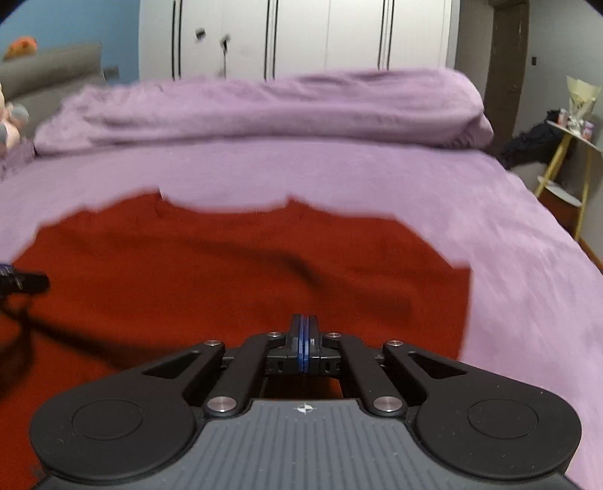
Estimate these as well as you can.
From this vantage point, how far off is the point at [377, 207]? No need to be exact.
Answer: 33 cm
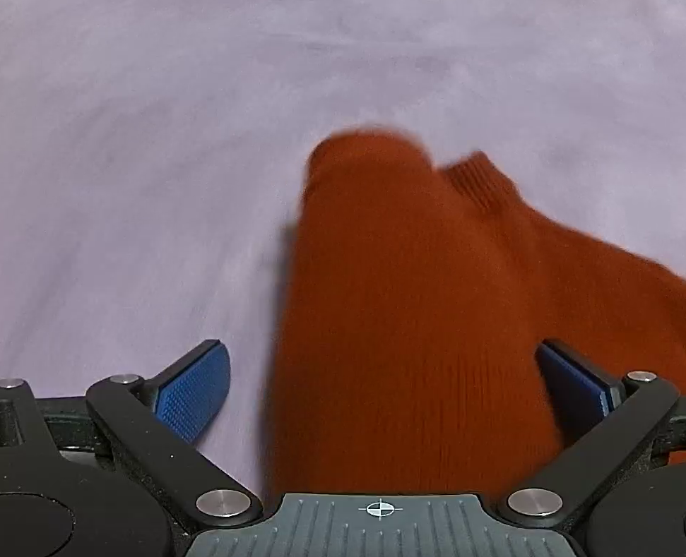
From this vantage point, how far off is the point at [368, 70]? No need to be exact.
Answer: 24 cm
